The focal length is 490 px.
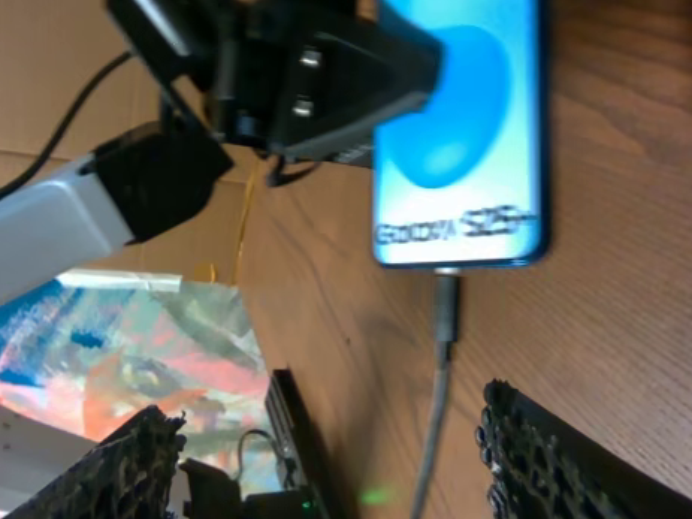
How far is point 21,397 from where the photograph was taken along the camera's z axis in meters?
0.930

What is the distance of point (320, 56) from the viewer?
206 mm

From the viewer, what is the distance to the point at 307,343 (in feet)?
1.940

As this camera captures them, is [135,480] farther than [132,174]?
No

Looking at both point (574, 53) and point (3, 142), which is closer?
point (574, 53)

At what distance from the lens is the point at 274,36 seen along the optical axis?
210mm

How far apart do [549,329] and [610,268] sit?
4.9 cm

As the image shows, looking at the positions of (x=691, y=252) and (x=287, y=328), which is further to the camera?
(x=287, y=328)

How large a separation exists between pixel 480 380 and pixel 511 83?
22.2cm

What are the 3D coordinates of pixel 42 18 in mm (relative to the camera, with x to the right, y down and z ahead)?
(-448, -356, 678)

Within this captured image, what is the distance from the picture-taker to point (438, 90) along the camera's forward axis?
17.2 cm

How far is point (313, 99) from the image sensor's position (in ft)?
0.693

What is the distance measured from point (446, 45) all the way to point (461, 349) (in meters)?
0.223

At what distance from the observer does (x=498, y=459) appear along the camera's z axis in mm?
76

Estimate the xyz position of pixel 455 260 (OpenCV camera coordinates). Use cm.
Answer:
(3.6, 0.1, 16.4)

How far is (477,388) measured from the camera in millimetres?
322

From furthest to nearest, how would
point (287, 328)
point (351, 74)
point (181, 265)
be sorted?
1. point (181, 265)
2. point (287, 328)
3. point (351, 74)

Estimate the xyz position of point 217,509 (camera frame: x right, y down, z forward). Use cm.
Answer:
(-11.7, 22.6, 42.9)

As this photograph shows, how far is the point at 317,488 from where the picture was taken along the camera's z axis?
0.477 metres

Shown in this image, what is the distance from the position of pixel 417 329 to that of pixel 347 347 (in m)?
0.122

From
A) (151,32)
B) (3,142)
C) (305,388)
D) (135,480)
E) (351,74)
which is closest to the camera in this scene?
(135,480)

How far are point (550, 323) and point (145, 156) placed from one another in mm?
248

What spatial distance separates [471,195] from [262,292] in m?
0.641
